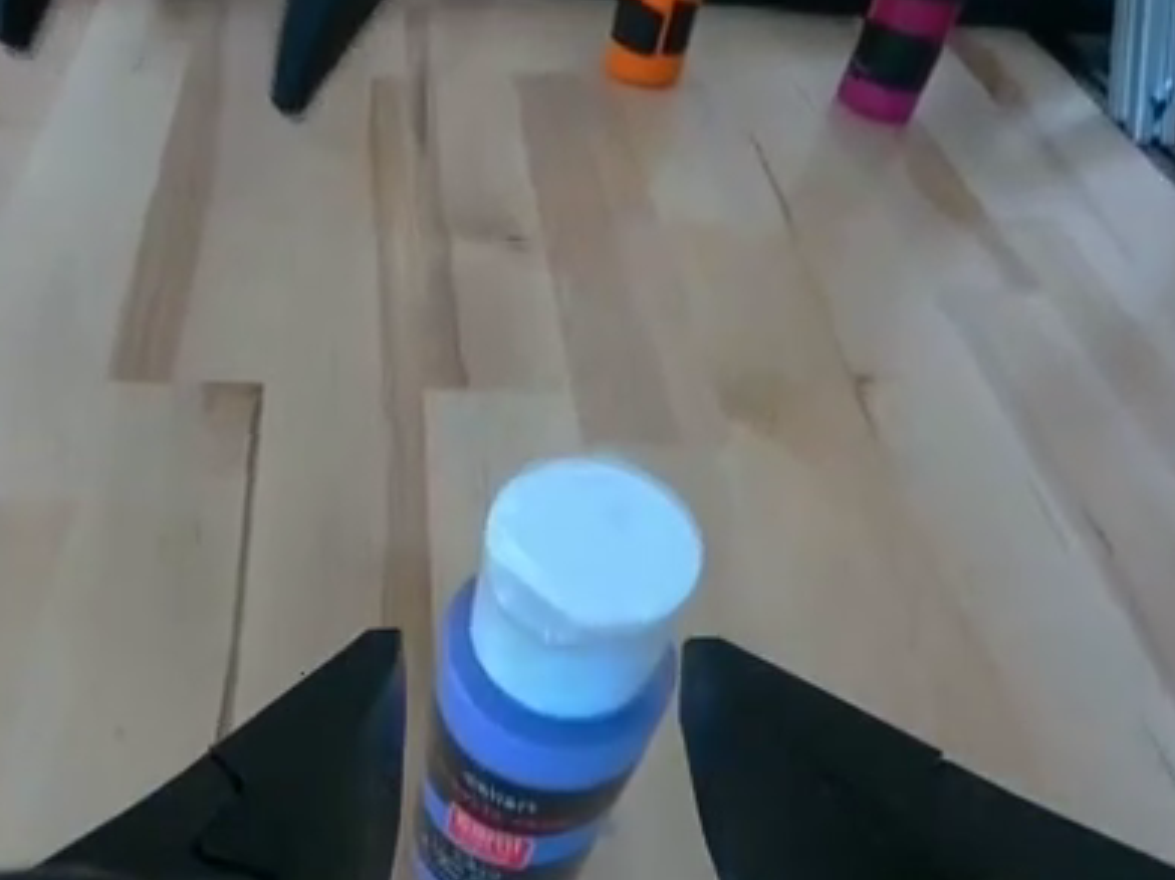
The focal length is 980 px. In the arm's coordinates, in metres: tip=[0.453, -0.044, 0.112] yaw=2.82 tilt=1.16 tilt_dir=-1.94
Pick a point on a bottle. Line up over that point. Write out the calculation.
Bottle: at (558, 625)
Going straight down, the gripper lands at: (518, 783)
Gap right in the image ≈ 0.002 m
Gap up in the image ≈ 0.007 m
Image right, in the arm's axes = (cos(yaw), sin(yaw)) = (cos(2.82), sin(2.82)) = (-0.949, 0.316)
Image up, in the arm's axes = (-sin(yaw), cos(yaw)) = (-0.316, -0.949)
Move = gap right * image right + gap up * image up = 0.002 * (-0.949, 0.316) + 0.007 * (-0.316, -0.949) = (-0.004, -0.006) m
Target = tip + move = (0.453, -0.044) + (-0.004, -0.006) = (0.449, -0.050) m
Distance to move = sqrt((-0.004)^2 + (-0.006)^2) = 0.007 m
Lined up before the move (within 0.02 m)? 0.007 < 0.02, so yes
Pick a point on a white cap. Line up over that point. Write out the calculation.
White cap: at (592, 543)
Going straight down, the gripper lands at: (518, 783)
Gap right in the image ≈ 0.006 m
Gap up in the image ≈ 0.017 m
Image right, in the arm's axes = (cos(yaw), sin(yaw)) = (cos(2.82), sin(2.82)) = (-0.949, 0.316)
Image up, in the arm's axes = (-sin(yaw), cos(yaw)) = (-0.316, -0.949)
Move = gap right * image right + gap up * image up = 0.006 * (-0.949, 0.316) + 0.017 * (-0.316, -0.949) = (-0.011, -0.014) m
Target = tip + move = (0.453, -0.044) + (-0.011, -0.014) = (0.442, -0.058) m
Distance to move = sqrt((-0.011)^2 + (-0.014)^2) = 0.018 m
Lined up before the move (within 0.02 m)? 0.018 < 0.02, so yes
